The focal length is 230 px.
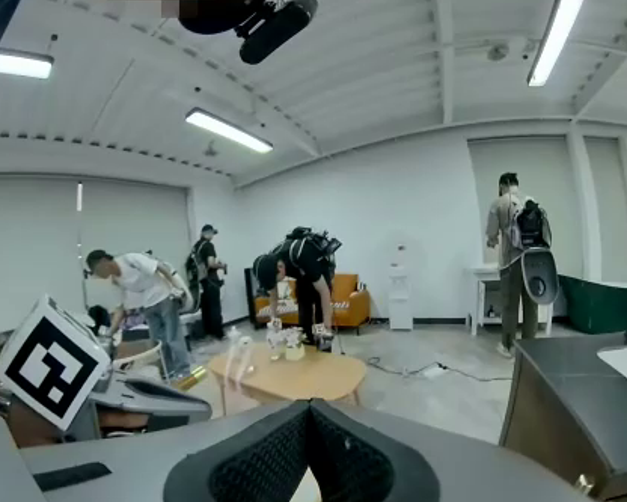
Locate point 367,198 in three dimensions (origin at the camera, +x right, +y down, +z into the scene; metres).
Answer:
(0.734, -0.739, 3.140)

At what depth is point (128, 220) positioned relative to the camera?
270.8cm

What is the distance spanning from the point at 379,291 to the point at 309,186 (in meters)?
1.905

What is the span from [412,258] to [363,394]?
6.392 ft

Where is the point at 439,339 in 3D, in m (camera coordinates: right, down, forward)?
(1.389, 0.933, 2.187)

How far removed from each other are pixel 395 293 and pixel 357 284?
0.613 metres

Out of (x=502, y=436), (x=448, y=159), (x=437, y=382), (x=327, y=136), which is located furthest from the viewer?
(x=327, y=136)

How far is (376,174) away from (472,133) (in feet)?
4.541

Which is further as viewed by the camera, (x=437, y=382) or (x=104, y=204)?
(x=104, y=204)

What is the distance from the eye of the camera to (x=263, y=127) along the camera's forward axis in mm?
2786

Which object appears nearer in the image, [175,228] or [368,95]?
[368,95]

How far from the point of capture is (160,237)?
3.093 meters

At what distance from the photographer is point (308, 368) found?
43.06 inches

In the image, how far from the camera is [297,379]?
0.992 metres

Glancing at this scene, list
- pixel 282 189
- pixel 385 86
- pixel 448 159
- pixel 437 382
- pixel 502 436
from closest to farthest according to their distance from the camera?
pixel 502 436, pixel 437 382, pixel 385 86, pixel 448 159, pixel 282 189

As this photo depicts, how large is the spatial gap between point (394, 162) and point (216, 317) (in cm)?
326.0

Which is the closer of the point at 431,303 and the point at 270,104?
the point at 270,104

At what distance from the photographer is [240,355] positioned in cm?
109.8

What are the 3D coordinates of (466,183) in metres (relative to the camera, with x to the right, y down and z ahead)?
(1.881, -0.898, 2.550)

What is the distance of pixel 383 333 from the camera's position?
260.7 cm

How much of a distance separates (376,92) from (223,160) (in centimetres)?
245.5

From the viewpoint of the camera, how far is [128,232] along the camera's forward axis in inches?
106.03

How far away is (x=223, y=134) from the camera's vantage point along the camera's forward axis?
221.7cm
